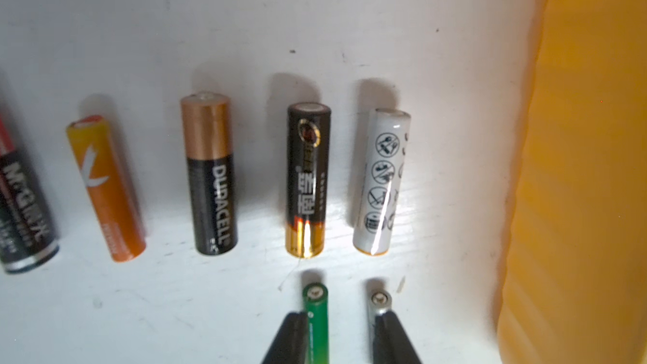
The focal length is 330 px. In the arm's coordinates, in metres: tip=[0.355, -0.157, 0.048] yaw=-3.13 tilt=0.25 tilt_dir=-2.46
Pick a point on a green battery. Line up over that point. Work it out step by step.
Green battery: at (314, 292)
Spot straight below the gripper: (326, 250)
Gap right in the picture ≈ -0.005 m
Gap up in the picture ≈ -0.014 m
Picture right, in the arm's axes = (cos(yaw), sin(yaw)) = (cos(-3.13), sin(-3.13)) = (-1.000, -0.012)
Picture up, in the arm's axes = (-sin(yaw), cos(yaw)) = (0.012, -1.000)
Move = gap right × picture right + gap up × picture up = -0.005 × (-1.000, -0.012) + (-0.014) × (0.012, -1.000) = (0.005, 0.014) m
Goal = tip + move = (0.355, -0.157) + (0.005, 0.014) = (0.360, -0.143) m
Distance to move = √(0.005² + 0.014²) = 0.015 m
Lined up before moving (within 0.02 m)? 0.015 < 0.02, so yes
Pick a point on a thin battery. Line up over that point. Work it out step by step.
Thin battery: at (307, 115)
Spot straight below the gripper: (326, 250)
Gap right in the picture ≈ -0.006 m
Gap up in the picture ≈ 0.054 m
Picture right, in the arm's axes = (cos(yaw), sin(yaw)) = (cos(-3.13), sin(-3.13)) = (-1.000, -0.012)
Picture up, in the arm's axes = (-sin(yaw), cos(yaw)) = (0.012, -1.000)
Move = gap right × picture right + gap up × picture up = -0.006 × (-1.000, -0.012) + 0.054 × (0.012, -1.000) = (0.007, -0.054) m
Goal = tip + move = (0.355, -0.157) + (0.007, -0.054) = (0.362, -0.211) m
Distance to move = √(0.007² + (-0.054)²) = 0.054 m
Lined up before moving (within 0.02 m)? 0.054 ≥ 0.02, so no
